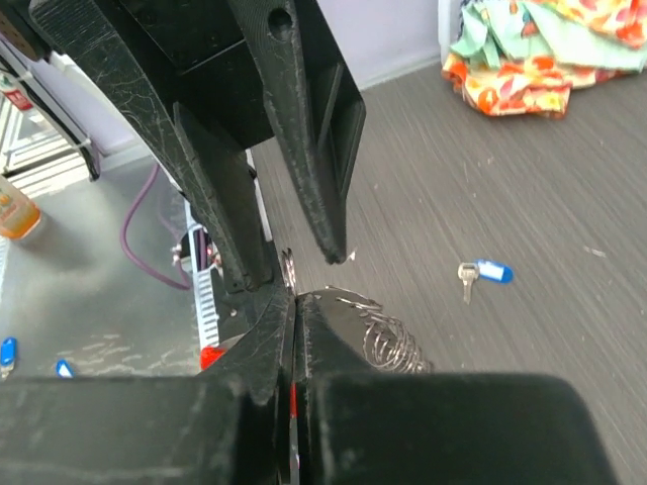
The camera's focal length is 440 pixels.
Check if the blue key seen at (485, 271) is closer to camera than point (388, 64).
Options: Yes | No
Yes
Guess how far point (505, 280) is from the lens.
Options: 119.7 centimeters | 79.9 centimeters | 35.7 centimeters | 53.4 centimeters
53.4 centimeters
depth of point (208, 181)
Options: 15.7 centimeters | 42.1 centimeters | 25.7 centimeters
15.7 centimeters
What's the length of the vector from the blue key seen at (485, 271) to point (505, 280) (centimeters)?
2.5 centimeters
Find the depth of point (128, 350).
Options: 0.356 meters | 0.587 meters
0.587 meters
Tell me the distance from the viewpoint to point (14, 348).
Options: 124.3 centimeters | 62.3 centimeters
62.3 centimeters
